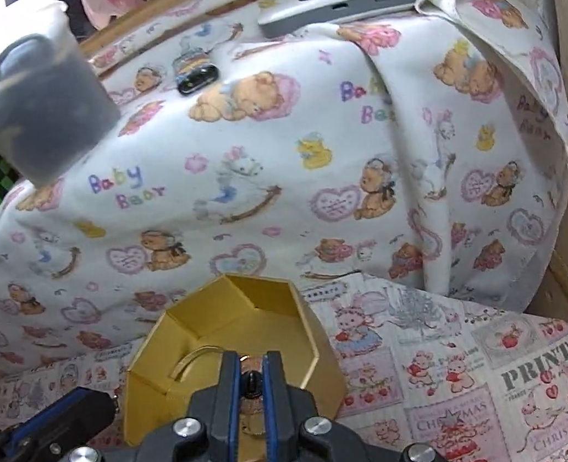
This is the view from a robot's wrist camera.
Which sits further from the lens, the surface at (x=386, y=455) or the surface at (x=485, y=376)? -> The surface at (x=485, y=376) is the farther one.
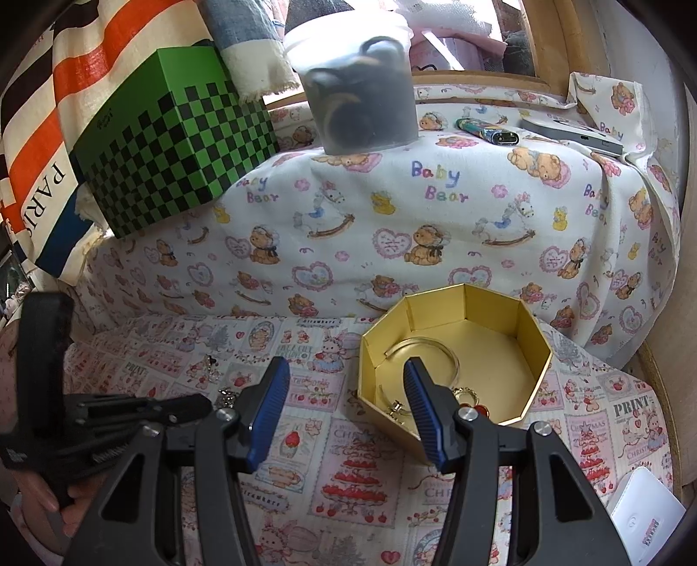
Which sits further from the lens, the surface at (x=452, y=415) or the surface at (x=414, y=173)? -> The surface at (x=414, y=173) is the farther one.
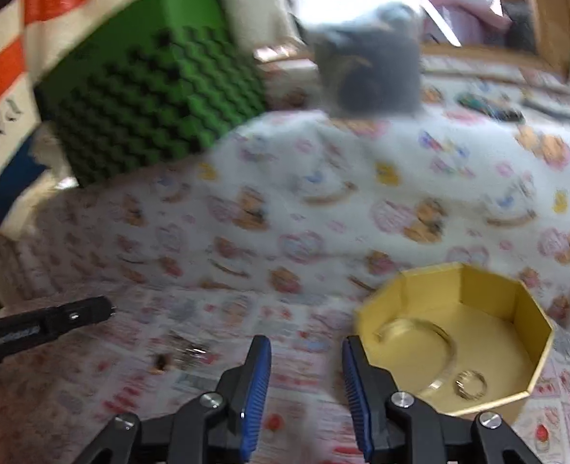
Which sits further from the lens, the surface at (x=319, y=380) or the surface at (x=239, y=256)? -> The surface at (x=239, y=256) is the farther one.
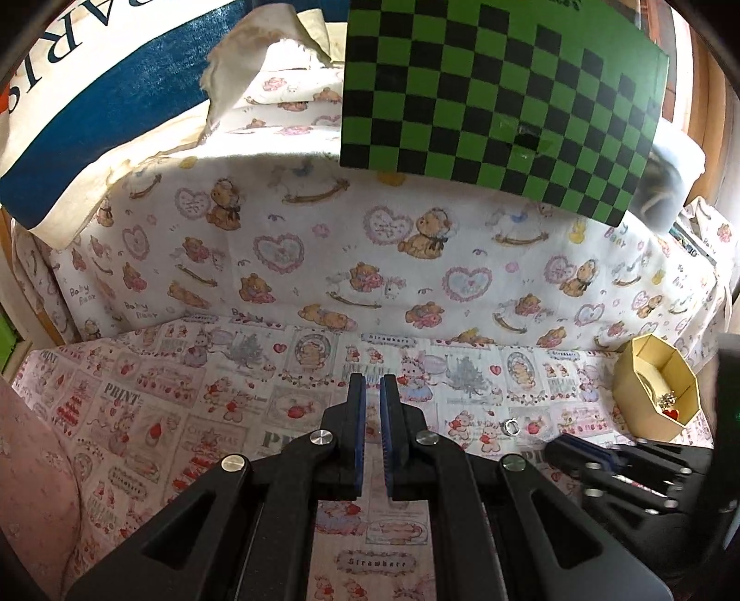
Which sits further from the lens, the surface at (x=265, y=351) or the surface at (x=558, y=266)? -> The surface at (x=265, y=351) is the farther one.
